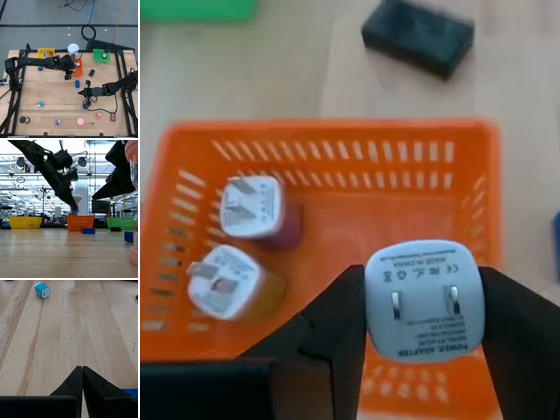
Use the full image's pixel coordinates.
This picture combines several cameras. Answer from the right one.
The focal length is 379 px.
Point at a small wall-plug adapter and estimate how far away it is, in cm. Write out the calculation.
Location: (423, 300)
Endpoints: (423, 241), (426, 361)
Size in pixels = √((426 - 423)² + (361 - 241)²) = 120 px
True size ≈ 3.0 cm
Distance = focal length · true size / size in pixels = 379 · 3.0 / 120 = 9.5 cm
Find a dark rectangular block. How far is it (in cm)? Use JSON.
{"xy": [418, 37], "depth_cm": 20.8}
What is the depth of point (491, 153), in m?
0.144
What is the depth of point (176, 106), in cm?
24.2
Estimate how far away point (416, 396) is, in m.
0.139
